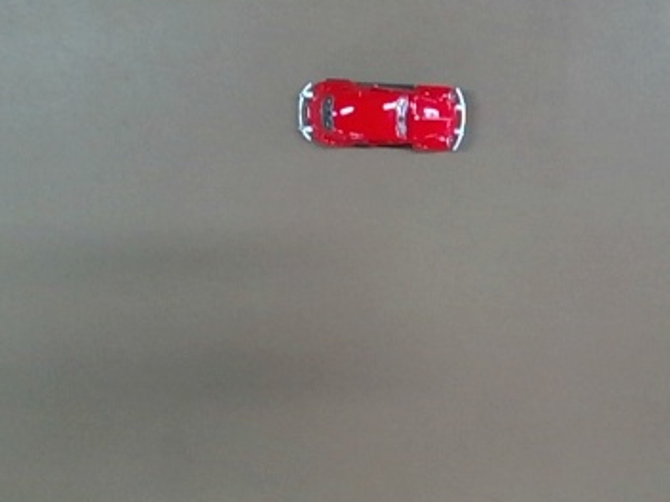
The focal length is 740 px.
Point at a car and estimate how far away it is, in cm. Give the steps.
Location: (342, 113)
Endpoints: (298, 110), (463, 119)
Span in pixels = √((463 − 298)² + (119 − 110)²) = 165 px
Real span ≈ 11.7 cm
Distance from the camera = focal length × real span ÷ span in pixels = 740 × 11.7 ÷ 165 = 52.5 cm
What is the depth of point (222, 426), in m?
0.579
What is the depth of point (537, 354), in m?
0.565
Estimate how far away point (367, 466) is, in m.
0.585
